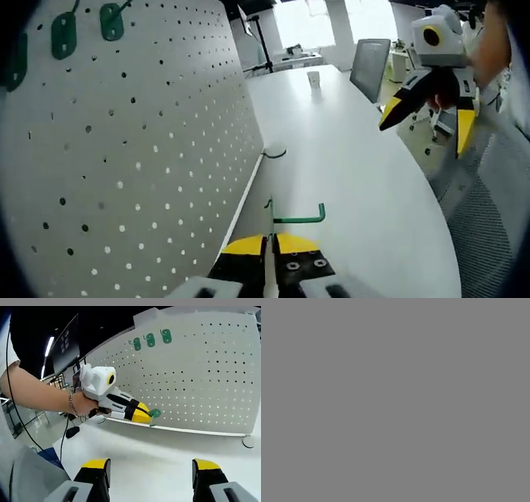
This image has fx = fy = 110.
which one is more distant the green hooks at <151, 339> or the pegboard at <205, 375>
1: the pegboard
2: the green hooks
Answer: 2: the green hooks
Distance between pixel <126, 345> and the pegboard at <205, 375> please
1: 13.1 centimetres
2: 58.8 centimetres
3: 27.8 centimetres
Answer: 3: 27.8 centimetres
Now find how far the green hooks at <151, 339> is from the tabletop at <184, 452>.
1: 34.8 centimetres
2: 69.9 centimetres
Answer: 1: 34.8 centimetres
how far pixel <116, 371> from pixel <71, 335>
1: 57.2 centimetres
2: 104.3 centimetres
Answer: 1: 57.2 centimetres
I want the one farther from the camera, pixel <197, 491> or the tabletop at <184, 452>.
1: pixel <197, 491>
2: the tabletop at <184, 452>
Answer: 2: the tabletop at <184, 452>
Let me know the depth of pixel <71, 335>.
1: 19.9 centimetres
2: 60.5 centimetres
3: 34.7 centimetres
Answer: 2: 60.5 centimetres
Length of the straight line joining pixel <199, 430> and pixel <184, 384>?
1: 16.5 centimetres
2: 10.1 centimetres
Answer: 1: 16.5 centimetres
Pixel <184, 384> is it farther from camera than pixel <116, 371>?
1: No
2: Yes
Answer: 1: No
